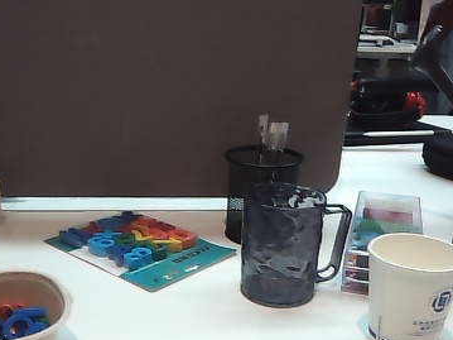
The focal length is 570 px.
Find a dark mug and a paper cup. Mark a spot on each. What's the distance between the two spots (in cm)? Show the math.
Dark mug: at (283, 224), depth ~ 49.5 cm
Paper cup: at (417, 271), depth ~ 41.5 cm
Difference across the image ~ 9.8 cm
Depth difference = 49.5 - 41.5 = 8.0 cm
Distance = sqrt(difference across the image**2 + depth difference**2) = sqrt(9.8**2 + 8.0**2) = 12.7 cm
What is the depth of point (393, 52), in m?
4.073
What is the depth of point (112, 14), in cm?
63.5
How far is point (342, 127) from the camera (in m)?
0.725
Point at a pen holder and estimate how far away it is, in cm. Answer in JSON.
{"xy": [254, 164], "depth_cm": 62.5}
